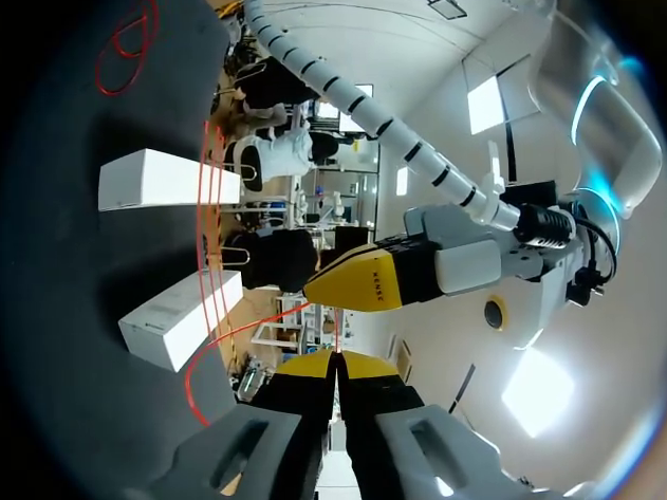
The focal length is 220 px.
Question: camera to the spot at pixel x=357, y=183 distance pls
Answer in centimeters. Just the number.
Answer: 551.9

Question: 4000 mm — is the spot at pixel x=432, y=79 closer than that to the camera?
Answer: Yes.

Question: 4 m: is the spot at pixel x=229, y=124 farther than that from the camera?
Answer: No.

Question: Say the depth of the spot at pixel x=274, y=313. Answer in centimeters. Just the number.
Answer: 432.6

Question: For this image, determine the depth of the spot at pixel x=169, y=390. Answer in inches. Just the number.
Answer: 11.2

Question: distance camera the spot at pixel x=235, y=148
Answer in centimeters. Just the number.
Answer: 123.8

